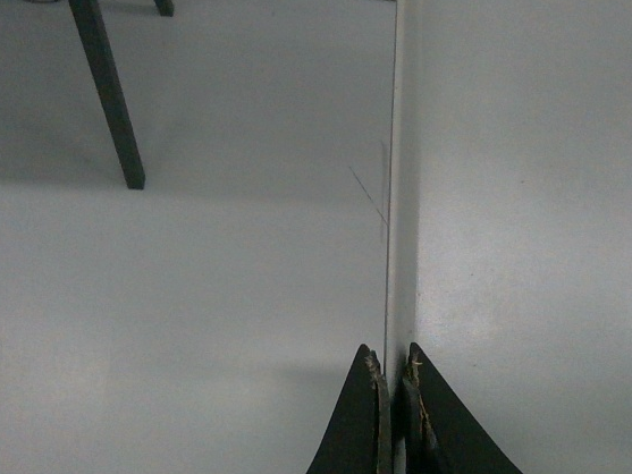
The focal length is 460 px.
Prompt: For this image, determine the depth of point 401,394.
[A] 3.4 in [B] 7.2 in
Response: A

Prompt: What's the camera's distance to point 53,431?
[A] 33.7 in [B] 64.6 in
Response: A

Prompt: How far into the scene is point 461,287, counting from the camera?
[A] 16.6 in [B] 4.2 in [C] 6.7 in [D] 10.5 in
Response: B

